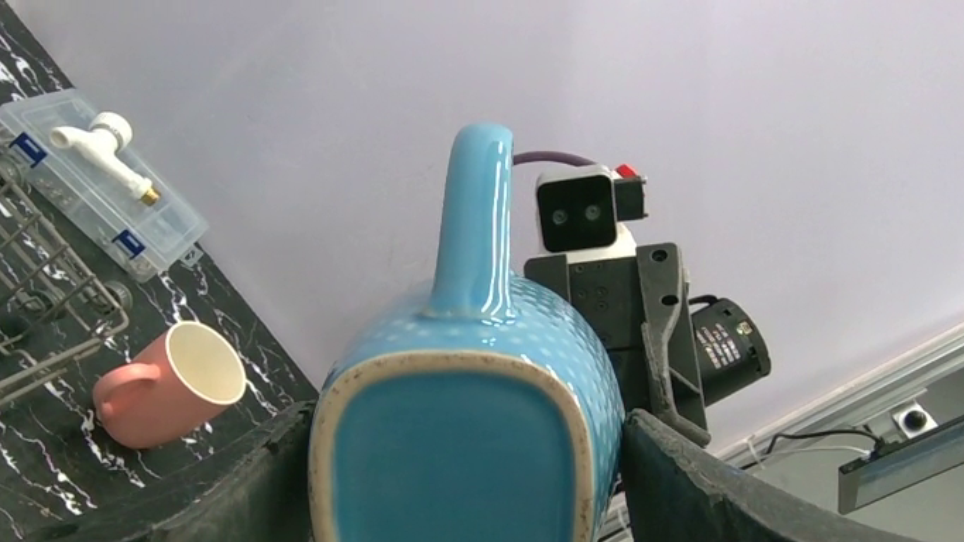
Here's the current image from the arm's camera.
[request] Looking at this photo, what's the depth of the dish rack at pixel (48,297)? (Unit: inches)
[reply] About 19.4 in.
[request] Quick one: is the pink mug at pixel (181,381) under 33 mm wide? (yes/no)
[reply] no
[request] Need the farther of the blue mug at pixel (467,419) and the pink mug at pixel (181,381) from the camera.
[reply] The pink mug, by depth.
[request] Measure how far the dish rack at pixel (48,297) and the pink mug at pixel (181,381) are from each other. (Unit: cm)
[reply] approx 13.5 cm
